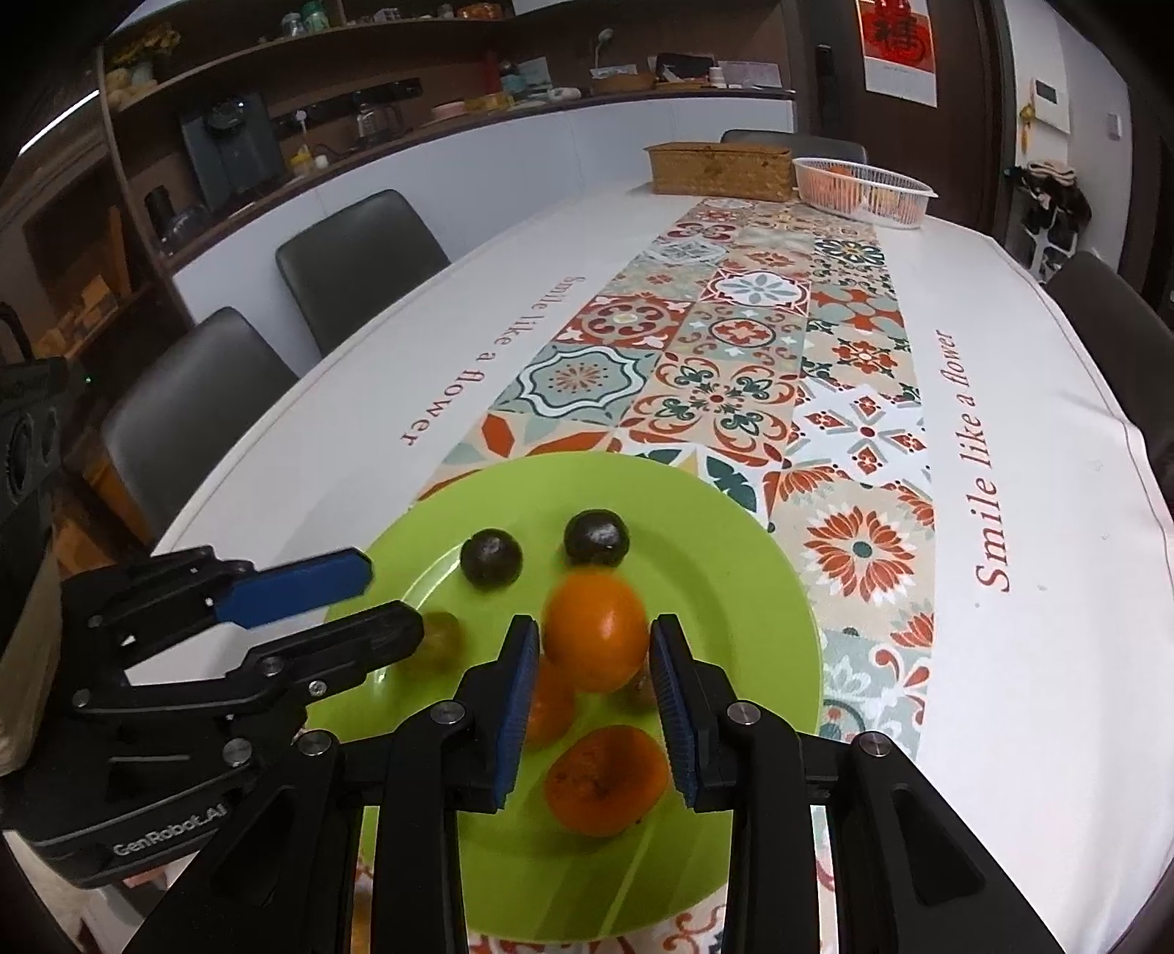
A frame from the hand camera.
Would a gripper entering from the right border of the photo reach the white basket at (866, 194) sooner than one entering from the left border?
yes
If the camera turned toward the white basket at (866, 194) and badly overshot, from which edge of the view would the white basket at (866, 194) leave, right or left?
left
